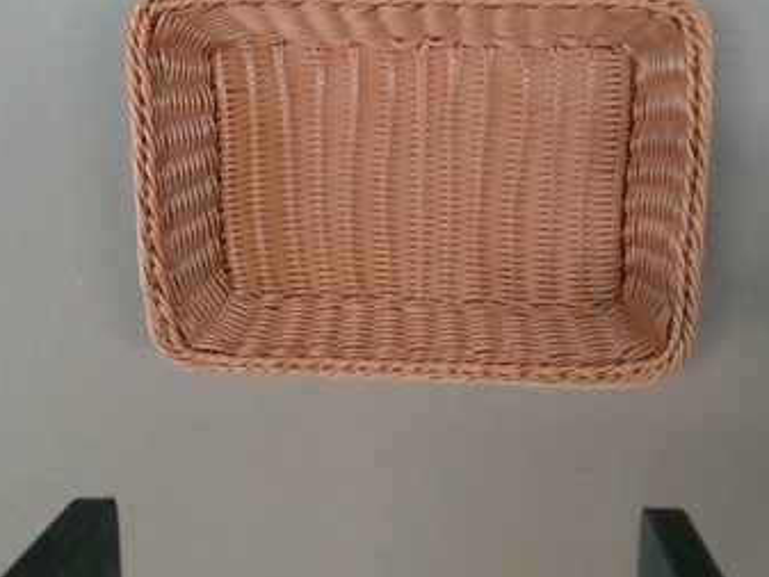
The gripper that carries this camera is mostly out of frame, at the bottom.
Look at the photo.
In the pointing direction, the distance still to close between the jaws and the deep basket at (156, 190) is 38.7 cm.
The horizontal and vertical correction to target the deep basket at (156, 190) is 16.3 cm to the left and 4.8 cm up.
